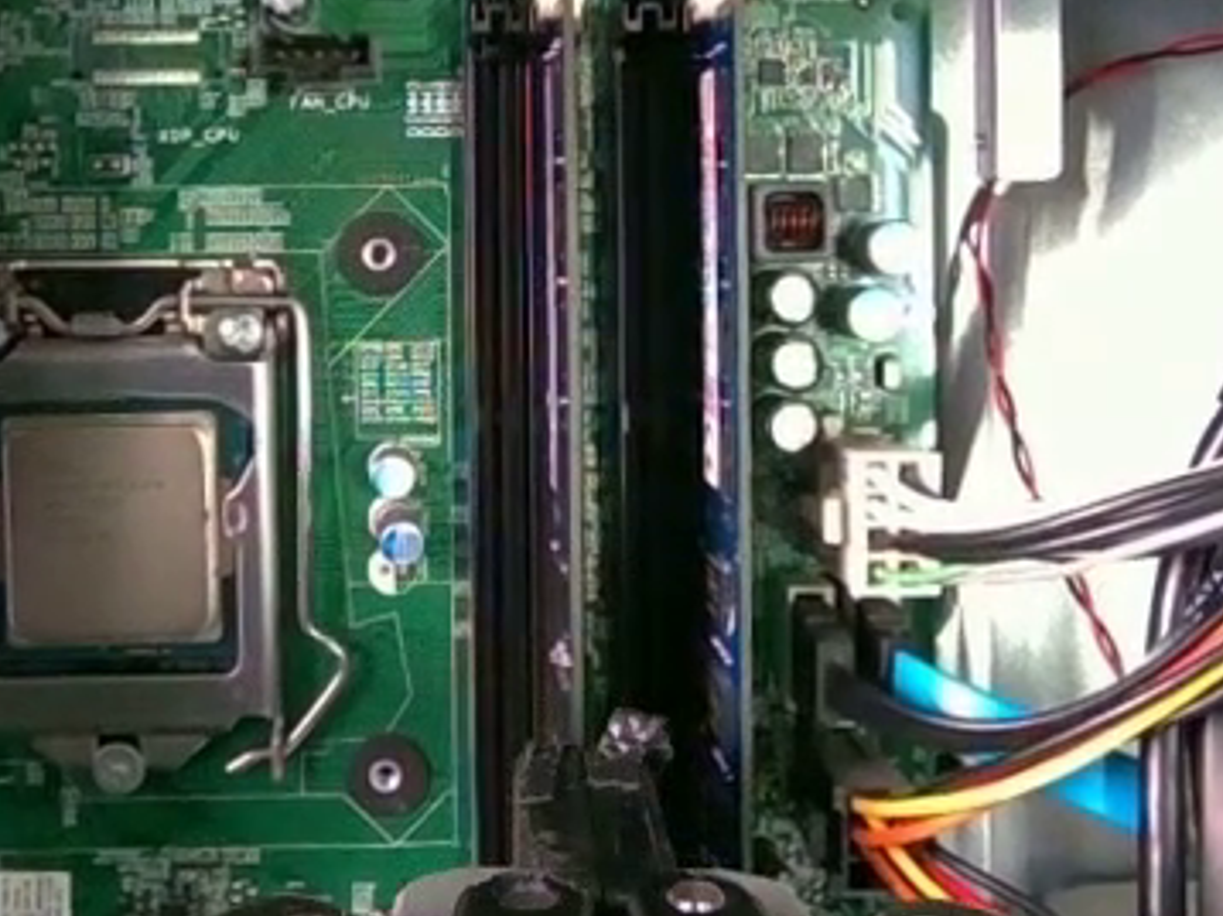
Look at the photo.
Input: Would shoving the processor rightward bring it closer to the middle of the picture?
A: yes
B: no
Output: A
Input: Would turning the camera right reduce the error in centring the green motherboard at <100, 49>?
A: yes
B: no
Output: B
